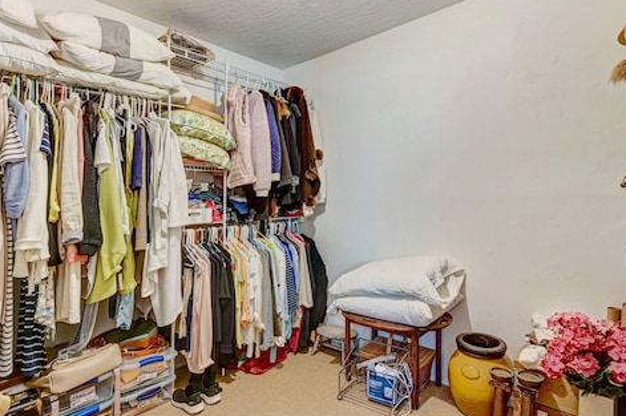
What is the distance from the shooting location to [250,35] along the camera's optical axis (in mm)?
2589

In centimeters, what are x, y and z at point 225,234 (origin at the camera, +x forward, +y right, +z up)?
(257, -64, -18)

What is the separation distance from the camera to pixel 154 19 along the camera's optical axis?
2344 millimetres

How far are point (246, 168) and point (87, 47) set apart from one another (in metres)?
1.16

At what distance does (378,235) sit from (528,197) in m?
1.04

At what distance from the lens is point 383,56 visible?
2633 millimetres

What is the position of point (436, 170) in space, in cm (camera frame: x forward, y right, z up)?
(241, 83, 26)

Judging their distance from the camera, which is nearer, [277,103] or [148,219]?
[148,219]

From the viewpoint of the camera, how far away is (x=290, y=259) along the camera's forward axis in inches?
108

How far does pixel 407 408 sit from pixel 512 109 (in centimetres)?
184

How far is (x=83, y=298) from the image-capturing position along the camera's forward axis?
6.41ft

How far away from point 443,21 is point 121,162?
7.24 feet

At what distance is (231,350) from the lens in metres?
2.29

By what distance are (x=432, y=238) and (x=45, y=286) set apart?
222cm

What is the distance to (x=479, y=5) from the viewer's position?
84.9 inches

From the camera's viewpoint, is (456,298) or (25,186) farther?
(456,298)

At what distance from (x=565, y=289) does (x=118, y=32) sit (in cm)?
278

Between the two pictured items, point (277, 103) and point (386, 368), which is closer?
point (386, 368)

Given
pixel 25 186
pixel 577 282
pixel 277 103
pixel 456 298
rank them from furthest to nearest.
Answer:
pixel 277 103
pixel 456 298
pixel 577 282
pixel 25 186

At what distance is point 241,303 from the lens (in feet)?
7.85

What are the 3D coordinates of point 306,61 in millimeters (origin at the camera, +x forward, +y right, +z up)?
(3141, -63, 1339)

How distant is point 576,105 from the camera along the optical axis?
188cm

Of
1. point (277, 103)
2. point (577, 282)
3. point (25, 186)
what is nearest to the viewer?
point (25, 186)
